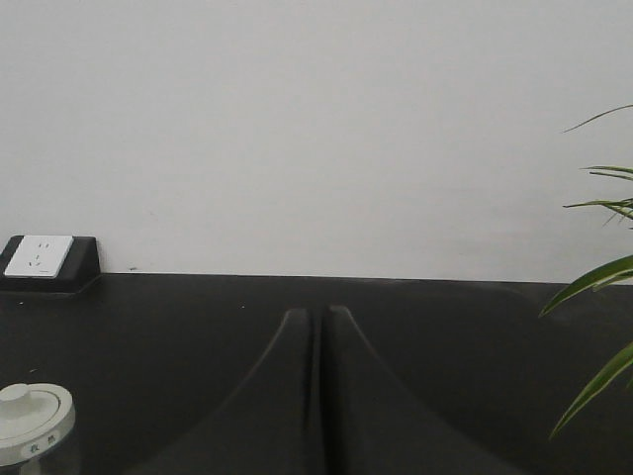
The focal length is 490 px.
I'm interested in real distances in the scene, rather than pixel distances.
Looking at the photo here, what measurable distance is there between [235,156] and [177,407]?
0.43 m

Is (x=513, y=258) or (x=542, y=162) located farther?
(x=513, y=258)

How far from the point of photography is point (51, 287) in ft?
2.63

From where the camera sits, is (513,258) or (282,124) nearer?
(282,124)

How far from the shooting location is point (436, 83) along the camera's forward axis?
777 millimetres

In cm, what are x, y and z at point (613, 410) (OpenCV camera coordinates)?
(32.7, 21.2, 54.8)

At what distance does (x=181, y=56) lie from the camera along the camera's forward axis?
77.1 cm

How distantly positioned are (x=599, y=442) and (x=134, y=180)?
29.60 inches

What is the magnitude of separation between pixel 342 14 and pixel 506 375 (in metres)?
0.56

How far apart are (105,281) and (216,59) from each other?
420 millimetres

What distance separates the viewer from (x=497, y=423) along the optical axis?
52.0 cm

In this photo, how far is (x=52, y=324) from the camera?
703 millimetres

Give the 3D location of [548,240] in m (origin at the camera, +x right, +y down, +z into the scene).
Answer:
(0.406, 0.038, 0.874)

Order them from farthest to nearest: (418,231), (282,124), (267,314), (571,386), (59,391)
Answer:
1. (418,231)
2. (282,124)
3. (267,314)
4. (571,386)
5. (59,391)

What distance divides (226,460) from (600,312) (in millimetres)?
859

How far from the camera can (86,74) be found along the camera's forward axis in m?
0.79

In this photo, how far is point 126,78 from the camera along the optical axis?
0.79 meters

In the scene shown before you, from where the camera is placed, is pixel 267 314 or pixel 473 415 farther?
pixel 267 314

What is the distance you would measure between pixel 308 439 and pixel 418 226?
2.665ft

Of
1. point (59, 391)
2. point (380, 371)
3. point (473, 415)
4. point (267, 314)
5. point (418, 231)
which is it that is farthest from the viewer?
point (418, 231)

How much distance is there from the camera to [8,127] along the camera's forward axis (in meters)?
0.82

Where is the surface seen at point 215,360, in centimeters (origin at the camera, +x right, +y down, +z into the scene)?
(-13.2, 17.8, 61.9)

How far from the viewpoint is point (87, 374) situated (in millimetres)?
589
